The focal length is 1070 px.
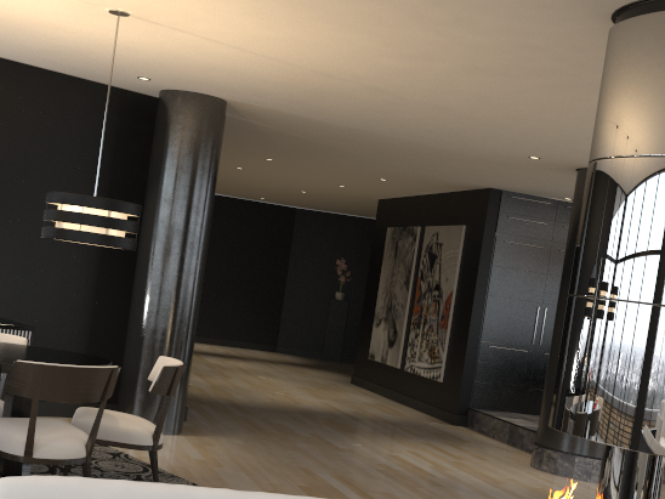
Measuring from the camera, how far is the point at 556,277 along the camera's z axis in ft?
41.0

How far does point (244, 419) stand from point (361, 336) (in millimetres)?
5671

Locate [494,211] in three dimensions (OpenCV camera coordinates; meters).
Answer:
(1.84, -0.42, 12.28)

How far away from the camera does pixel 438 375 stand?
41.7 feet

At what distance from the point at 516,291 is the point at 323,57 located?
20.9 feet

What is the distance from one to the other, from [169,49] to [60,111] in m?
1.89

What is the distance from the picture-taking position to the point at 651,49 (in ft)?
14.7

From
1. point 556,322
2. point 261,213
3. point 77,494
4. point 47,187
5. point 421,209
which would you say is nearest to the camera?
point 77,494

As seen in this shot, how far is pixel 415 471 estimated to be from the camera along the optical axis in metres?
8.50

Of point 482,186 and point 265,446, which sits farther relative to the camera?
point 482,186

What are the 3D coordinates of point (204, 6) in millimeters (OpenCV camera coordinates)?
(-676, -1272, 5752)

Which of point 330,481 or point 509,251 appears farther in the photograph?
point 509,251

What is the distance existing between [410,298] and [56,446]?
9.05m

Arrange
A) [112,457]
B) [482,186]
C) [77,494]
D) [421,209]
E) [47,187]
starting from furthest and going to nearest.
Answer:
[421,209] → [482,186] → [47,187] → [112,457] → [77,494]

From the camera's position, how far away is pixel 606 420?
4.38m

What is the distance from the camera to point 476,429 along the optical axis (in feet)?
39.2

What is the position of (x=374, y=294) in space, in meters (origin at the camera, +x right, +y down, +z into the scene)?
(0.60, 0.65, 15.38)

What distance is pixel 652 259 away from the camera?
4337 mm

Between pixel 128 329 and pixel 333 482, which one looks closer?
pixel 333 482

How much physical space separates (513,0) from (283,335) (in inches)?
610

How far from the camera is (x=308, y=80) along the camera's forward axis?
24.3 ft

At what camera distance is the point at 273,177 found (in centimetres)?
1483

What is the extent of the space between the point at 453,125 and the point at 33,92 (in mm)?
3263
